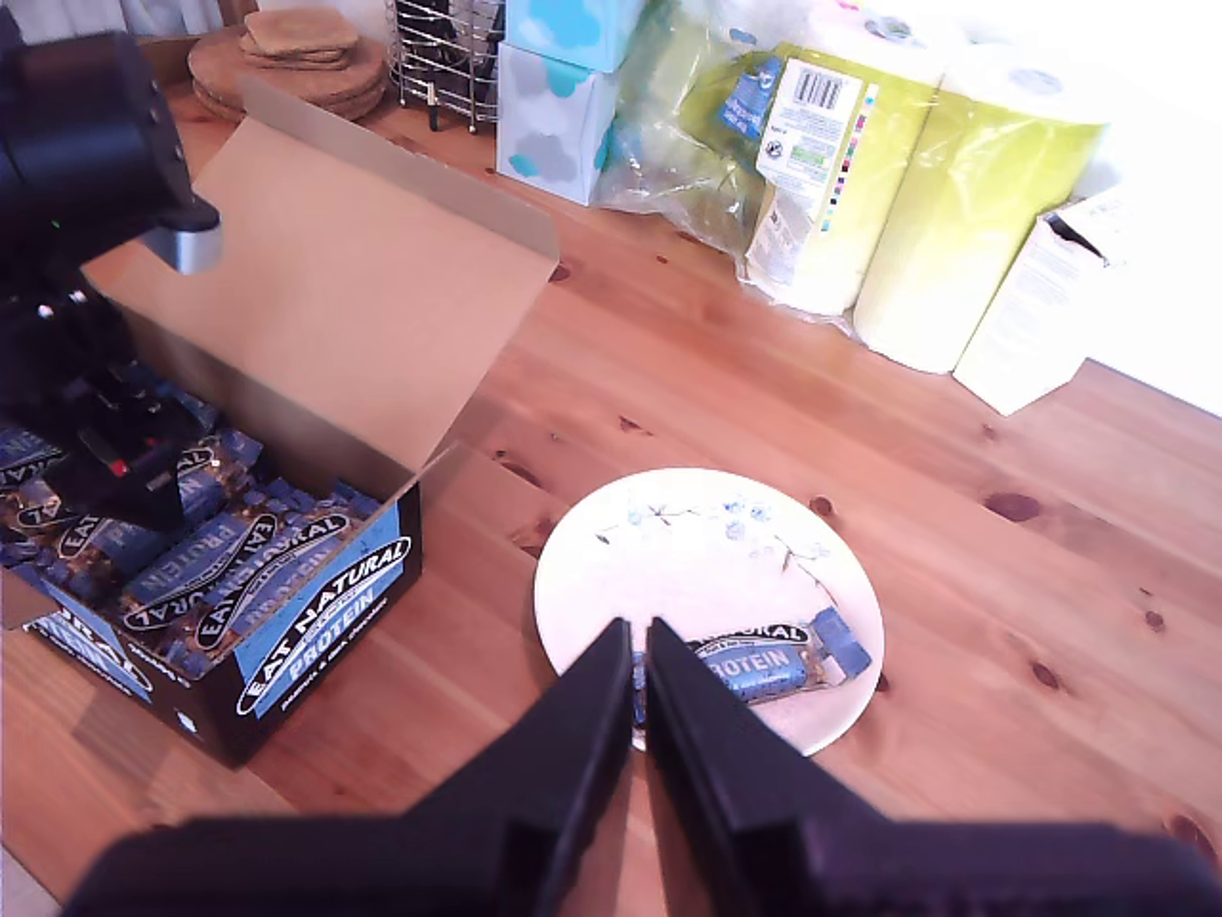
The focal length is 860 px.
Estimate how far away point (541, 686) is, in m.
0.47
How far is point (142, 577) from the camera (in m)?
0.45
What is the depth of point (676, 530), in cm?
53.7
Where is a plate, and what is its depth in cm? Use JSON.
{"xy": [701, 549], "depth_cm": 53.3}
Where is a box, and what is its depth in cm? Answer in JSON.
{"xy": [558, 106], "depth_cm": 75.3}
